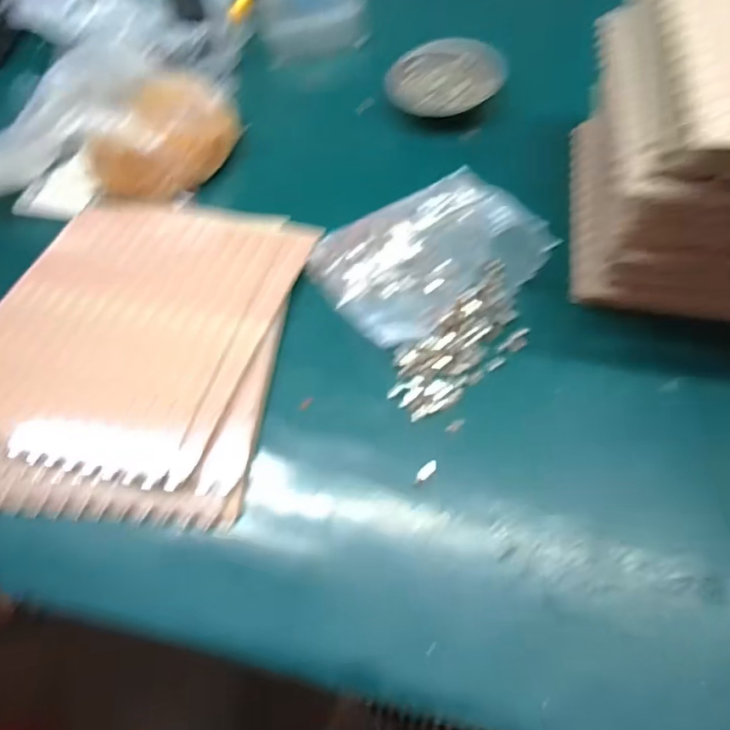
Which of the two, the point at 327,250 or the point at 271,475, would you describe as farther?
the point at 327,250

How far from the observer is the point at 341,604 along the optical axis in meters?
0.410

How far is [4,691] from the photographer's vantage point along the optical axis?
3.016ft

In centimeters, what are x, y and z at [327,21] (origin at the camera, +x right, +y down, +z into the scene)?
(-5.4, -49.5, 76.9)

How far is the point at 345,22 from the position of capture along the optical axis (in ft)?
2.525

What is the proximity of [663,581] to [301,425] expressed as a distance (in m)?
0.291

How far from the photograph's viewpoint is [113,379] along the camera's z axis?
488mm

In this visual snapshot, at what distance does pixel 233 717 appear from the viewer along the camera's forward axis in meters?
1.118

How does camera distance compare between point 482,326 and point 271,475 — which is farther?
point 482,326

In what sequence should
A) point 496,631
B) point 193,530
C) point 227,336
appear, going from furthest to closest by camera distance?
1. point 227,336
2. point 193,530
3. point 496,631

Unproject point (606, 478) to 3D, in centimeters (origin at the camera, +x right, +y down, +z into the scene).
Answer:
(18.8, 8.7, 44.0)

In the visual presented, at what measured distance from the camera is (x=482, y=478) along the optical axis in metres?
0.444

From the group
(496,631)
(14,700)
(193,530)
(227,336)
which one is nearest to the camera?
(496,631)

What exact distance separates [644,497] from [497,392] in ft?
0.442

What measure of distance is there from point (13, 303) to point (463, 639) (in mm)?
497

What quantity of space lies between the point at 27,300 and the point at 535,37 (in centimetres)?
103.0

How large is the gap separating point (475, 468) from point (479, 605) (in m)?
0.098

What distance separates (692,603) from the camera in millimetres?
399

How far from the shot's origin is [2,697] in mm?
917

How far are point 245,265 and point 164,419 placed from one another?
17.7 cm

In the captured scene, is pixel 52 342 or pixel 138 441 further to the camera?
pixel 52 342

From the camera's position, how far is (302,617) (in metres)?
0.407

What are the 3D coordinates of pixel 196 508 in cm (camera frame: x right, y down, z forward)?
(-13.1, 11.0, 43.9)
